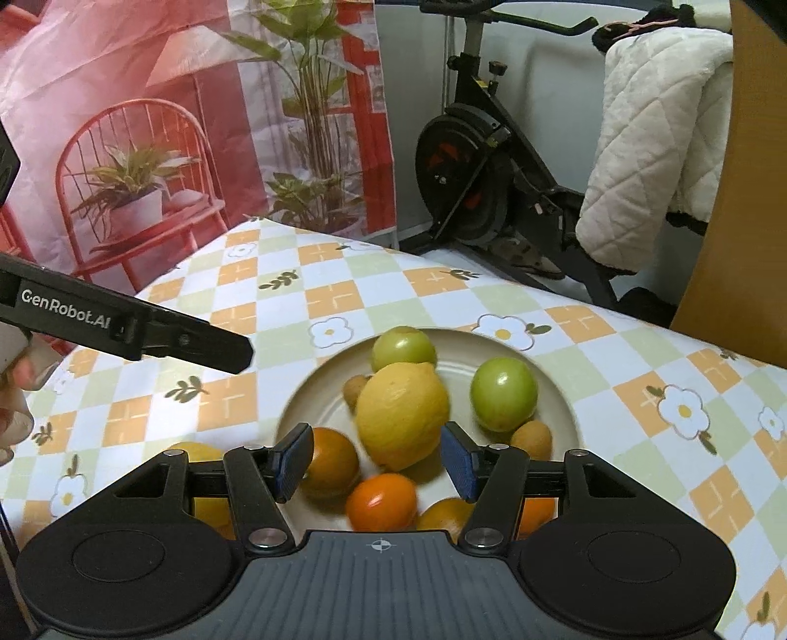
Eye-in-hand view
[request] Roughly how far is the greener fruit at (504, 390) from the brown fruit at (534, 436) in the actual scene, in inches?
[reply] 1.4 in
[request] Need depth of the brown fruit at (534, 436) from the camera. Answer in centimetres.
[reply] 20.6 cm
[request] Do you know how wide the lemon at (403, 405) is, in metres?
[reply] 0.056 m
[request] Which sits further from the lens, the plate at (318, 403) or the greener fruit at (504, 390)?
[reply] The plate
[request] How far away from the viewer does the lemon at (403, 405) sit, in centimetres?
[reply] 19.8 cm
